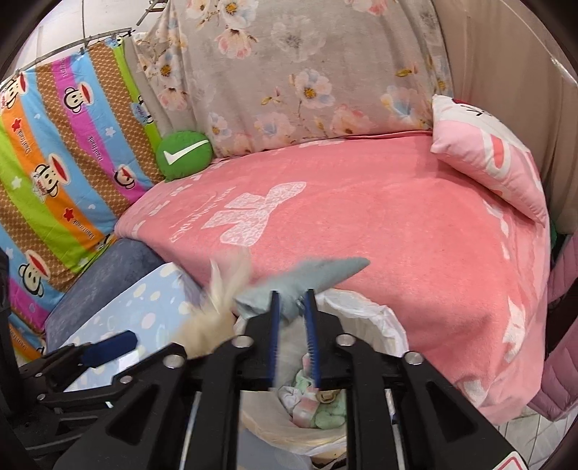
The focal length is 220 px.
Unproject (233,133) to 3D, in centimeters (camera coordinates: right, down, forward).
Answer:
(-30.0, -57.5, 105.7)

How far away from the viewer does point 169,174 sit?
1.158 metres

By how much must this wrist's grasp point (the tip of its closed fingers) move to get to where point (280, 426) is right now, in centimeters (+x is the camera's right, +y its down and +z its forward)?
(-1.6, 22.1, 10.7)

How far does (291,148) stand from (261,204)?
0.478m

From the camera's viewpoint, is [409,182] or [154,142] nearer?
[409,182]

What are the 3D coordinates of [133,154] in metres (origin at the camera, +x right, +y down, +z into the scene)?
(-0.890, -0.505, 0.971)

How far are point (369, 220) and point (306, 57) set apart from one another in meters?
0.691

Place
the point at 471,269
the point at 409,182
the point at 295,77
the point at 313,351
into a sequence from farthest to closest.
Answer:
the point at 295,77, the point at 409,182, the point at 471,269, the point at 313,351

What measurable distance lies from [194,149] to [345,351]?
1.349 m

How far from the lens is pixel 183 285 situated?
50.6cm

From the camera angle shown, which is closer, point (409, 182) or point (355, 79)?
point (409, 182)

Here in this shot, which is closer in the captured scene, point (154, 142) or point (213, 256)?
point (213, 256)

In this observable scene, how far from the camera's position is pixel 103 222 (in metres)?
0.881

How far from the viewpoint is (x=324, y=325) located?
90mm

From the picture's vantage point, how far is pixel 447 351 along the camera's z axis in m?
0.260

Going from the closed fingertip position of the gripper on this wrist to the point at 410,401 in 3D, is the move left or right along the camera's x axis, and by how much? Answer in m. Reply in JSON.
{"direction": "right", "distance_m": 0.035}

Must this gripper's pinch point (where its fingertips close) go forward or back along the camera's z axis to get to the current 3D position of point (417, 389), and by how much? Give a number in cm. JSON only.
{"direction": "back", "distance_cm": 8.0}

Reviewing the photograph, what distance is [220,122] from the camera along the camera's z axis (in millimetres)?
1009

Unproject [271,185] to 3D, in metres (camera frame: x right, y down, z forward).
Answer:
(-0.058, -0.177, 0.670)

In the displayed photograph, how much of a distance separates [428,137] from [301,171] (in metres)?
0.496

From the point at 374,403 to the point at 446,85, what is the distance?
85.8 centimetres

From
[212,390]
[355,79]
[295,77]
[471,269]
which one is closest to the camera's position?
[212,390]

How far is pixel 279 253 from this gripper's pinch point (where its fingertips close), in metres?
0.283

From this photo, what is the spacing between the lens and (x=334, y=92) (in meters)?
0.696

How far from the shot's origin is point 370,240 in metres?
0.367

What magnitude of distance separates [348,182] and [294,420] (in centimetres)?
55.2

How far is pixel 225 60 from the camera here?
728 millimetres
